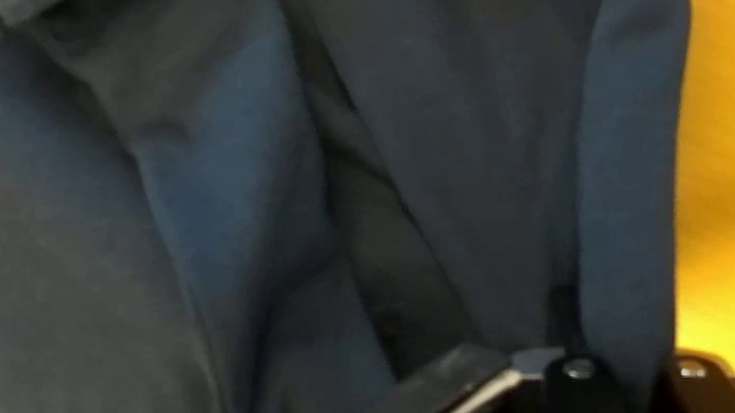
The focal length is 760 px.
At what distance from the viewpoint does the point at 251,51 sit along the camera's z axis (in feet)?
0.645

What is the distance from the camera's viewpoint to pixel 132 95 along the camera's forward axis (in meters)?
0.200

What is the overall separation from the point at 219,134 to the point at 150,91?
2.2 centimetres

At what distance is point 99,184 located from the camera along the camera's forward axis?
0.646ft

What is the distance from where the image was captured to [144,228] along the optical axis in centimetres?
19.3

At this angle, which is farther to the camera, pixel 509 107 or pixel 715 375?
pixel 509 107

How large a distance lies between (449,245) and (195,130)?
2.68 inches

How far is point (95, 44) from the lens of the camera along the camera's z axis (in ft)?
0.669

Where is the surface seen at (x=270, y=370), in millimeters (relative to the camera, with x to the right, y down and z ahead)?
(-24, 42, 195)

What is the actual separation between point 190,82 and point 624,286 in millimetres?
118

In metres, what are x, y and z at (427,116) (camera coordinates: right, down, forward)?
(0.015, -0.023, 0.192)

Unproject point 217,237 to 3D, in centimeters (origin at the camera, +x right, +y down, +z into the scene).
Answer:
(-3.5, 0.8, 18.6)

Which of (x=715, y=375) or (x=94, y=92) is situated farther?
(x=94, y=92)

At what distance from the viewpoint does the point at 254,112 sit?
0.192 meters

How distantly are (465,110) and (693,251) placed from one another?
0.248 ft

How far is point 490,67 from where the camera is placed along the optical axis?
19.1 centimetres

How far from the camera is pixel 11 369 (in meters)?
0.205

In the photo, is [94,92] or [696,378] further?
[94,92]

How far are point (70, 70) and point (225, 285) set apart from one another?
0.070m

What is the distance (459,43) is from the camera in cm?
19.2
